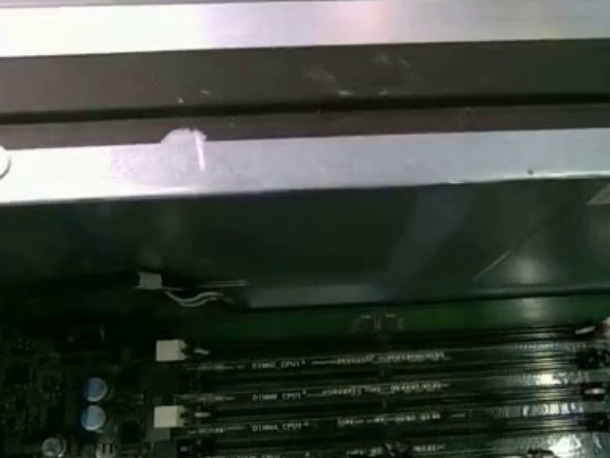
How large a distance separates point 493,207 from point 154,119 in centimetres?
7.3

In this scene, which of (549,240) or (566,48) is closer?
(566,48)

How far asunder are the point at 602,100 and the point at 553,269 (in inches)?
4.56

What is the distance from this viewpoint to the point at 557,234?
0.477 ft

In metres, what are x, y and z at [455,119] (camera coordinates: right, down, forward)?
(0.019, -0.014, 0.077)

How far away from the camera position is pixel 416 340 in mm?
217

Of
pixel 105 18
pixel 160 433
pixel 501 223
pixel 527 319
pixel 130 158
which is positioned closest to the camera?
pixel 130 158

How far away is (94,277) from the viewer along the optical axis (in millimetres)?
171

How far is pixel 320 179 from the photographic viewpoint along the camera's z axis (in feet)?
0.245

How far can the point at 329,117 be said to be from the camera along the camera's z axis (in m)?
0.077

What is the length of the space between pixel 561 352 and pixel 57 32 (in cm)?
23.8

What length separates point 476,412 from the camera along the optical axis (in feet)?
0.686

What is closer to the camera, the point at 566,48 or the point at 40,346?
the point at 566,48

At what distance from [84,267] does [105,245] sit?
0.83 inches

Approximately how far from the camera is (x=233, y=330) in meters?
0.219

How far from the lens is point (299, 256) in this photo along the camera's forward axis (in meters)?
0.162

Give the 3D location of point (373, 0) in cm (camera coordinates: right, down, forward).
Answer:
(3.0, -10.0, 27.5)

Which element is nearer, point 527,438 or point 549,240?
point 549,240

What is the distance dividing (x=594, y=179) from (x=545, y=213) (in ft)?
0.182

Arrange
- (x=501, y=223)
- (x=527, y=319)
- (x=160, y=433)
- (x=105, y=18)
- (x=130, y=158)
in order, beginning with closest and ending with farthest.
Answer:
(x=130, y=158) → (x=501, y=223) → (x=160, y=433) → (x=527, y=319) → (x=105, y=18)

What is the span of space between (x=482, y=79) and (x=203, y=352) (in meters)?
0.160

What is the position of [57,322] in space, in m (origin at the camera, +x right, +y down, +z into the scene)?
(-0.085, 0.032, 0.219)

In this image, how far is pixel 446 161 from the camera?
75 millimetres
